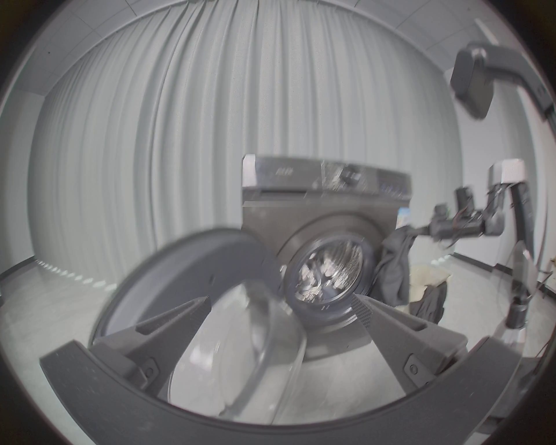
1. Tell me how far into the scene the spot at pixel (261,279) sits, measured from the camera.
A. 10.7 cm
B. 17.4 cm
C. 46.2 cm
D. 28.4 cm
D
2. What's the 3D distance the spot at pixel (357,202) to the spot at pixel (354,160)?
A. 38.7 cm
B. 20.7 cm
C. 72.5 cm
C
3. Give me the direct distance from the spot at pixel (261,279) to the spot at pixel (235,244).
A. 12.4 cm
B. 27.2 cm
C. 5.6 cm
A
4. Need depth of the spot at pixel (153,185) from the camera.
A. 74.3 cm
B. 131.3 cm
A
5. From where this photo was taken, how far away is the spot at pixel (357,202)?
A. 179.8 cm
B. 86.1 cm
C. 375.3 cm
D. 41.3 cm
D
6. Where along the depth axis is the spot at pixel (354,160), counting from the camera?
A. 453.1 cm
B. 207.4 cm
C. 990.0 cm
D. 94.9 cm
D
